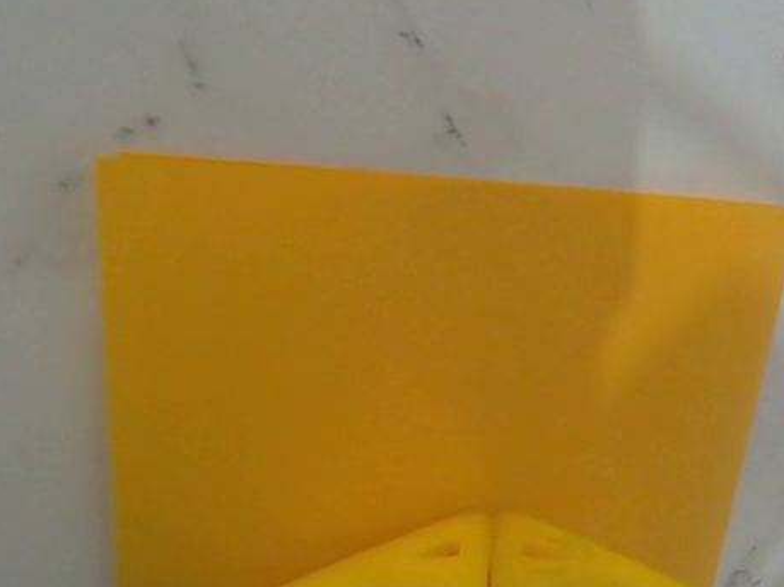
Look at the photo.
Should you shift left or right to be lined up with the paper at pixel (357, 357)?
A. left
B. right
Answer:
A. left
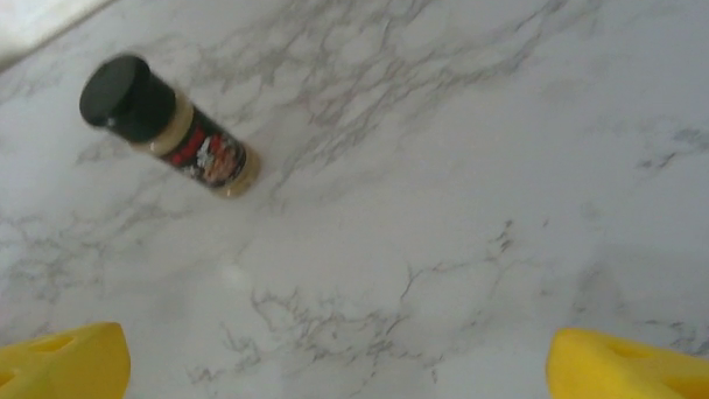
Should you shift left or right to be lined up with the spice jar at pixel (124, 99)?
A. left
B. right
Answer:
A. left
